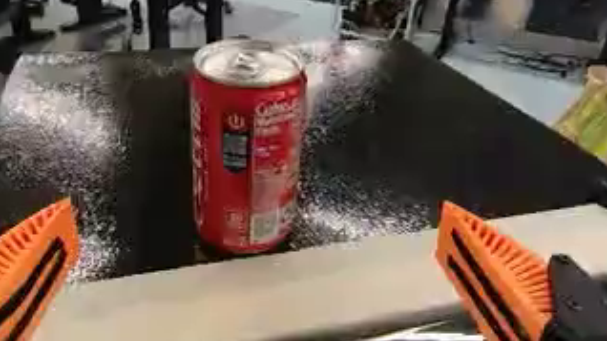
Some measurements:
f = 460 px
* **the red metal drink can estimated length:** 116 millimetres.
